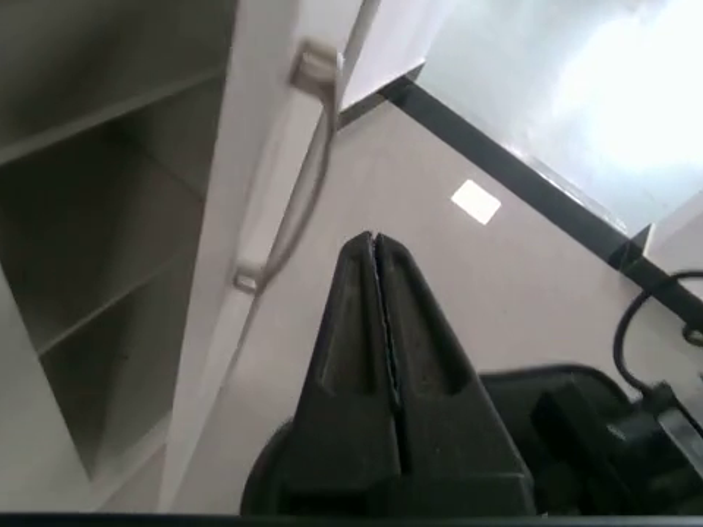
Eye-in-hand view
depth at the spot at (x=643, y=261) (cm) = 126
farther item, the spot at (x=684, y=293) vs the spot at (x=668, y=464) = spot at (x=684, y=293)
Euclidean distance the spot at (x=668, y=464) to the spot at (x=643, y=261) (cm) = 121
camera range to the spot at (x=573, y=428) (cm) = 25
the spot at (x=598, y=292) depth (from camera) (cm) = 133
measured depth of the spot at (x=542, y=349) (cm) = 114
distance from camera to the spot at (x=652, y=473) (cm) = 23
